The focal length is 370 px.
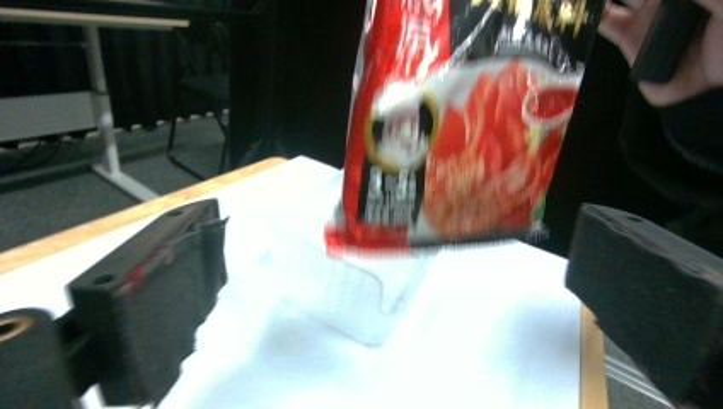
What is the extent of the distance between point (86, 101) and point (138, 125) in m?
0.793

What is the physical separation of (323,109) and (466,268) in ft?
3.268

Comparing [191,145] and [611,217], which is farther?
[191,145]

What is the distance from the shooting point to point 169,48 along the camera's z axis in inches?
87.93

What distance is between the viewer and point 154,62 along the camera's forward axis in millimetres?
2190

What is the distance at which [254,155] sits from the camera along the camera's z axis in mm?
1656

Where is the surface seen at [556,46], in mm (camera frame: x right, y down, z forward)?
(101, -82, 190)

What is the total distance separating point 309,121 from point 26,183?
1274 mm

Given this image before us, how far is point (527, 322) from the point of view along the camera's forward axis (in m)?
0.412

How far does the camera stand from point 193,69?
1.974m

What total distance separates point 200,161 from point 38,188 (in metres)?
0.707

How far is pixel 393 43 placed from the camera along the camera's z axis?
0.170 m

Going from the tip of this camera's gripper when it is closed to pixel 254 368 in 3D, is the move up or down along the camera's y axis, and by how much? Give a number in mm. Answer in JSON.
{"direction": "down", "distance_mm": 129}

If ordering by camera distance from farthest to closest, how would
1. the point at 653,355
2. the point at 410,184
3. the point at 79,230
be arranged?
the point at 79,230 > the point at 410,184 > the point at 653,355

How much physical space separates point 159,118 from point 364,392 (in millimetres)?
2548

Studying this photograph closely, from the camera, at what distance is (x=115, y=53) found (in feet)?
6.563

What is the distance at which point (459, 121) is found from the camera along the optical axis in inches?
7.26

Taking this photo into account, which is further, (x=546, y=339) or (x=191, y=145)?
(x=191, y=145)

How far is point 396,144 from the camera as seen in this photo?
0.182m

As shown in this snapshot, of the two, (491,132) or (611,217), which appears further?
(491,132)

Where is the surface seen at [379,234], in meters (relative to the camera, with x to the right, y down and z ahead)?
(0.009, 0.016, 0.196)

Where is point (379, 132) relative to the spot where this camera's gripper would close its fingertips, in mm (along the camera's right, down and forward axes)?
(-1, -43, 66)

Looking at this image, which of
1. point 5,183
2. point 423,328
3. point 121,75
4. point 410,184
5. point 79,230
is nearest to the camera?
point 410,184

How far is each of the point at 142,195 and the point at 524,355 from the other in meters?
1.684

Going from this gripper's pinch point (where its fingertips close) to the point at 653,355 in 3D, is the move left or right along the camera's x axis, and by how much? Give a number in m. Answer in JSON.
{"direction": "right", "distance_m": 0.047}

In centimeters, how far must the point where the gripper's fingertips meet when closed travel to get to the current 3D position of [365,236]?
8.2

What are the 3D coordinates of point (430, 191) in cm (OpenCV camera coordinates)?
(3.6, -0.7, 19.4)
